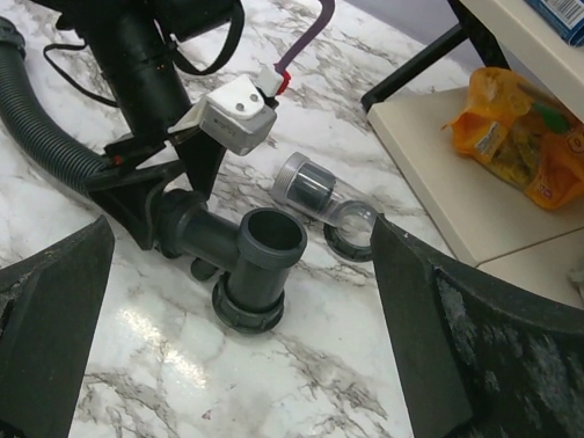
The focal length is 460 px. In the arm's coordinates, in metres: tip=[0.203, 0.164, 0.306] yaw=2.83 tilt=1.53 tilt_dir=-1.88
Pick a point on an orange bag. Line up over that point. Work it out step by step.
Orange bag: at (512, 128)
Where the gripper would land: (220, 413)
Error right in the picture ≈ 0.302 m
Error up in the picture ≈ 0.264 m
Picture right, in the arm's axes = (cos(yaw), sin(yaw)) = (cos(2.83), sin(2.83)) = (-0.952, 0.307)
Picture up, in the arm's axes = (-sin(yaw), cos(yaw)) = (-0.307, -0.952)
Move = error right × picture right + error up × picture up = 0.302 × (-0.952, 0.307) + 0.264 × (-0.307, -0.952) = (-0.369, -0.159) m
New position = tip + move = (0.203, 0.164) + (-0.369, -0.159) = (-0.166, 0.005) m
Distance to move = √((-0.369)² + (-0.159)²) = 0.402 m
Lined up before moving (within 0.02 m)? 0.402 ≥ 0.02, so no
